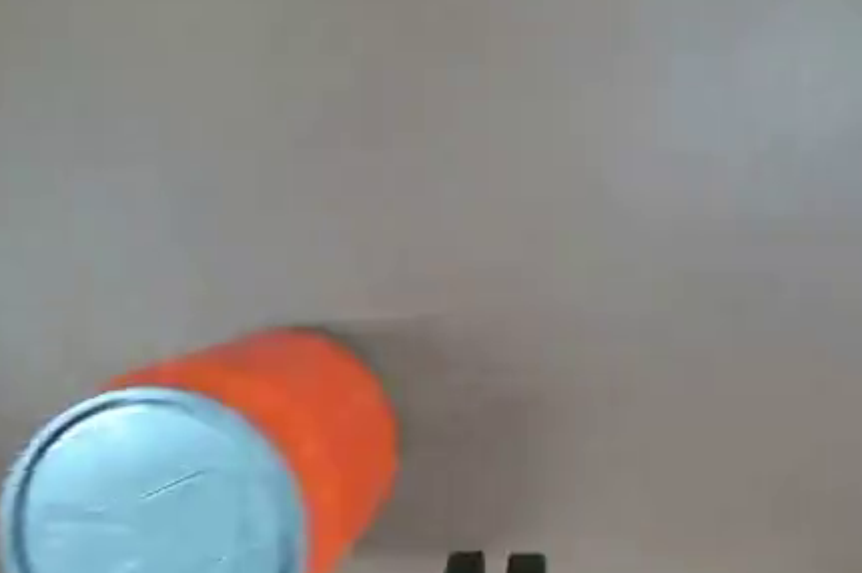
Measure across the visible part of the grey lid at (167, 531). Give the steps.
Physical size ≈ 16.0 cm
Opposite edges: (1, 531), (303, 531)
Size in the image = 303 - 1 = 302 px
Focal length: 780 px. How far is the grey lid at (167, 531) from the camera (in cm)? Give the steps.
Depth = focal length * physical size / size in the image = 780 * 16.0 / 302 = 41.3 cm
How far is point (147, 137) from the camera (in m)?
0.594
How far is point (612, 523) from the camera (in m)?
0.611
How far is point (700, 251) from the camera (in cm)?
59.1
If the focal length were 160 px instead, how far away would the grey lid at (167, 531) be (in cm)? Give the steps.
Depth = focal length * physical size / size in the image = 160 * 16.0 / 302 = 8.5 cm
